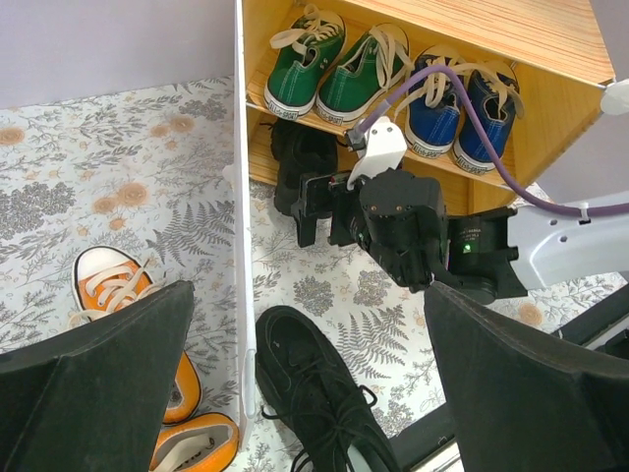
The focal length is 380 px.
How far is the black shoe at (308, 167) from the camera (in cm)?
56.0
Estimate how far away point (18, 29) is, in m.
0.539
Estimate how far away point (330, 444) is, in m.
0.383
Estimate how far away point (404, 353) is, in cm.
53.1
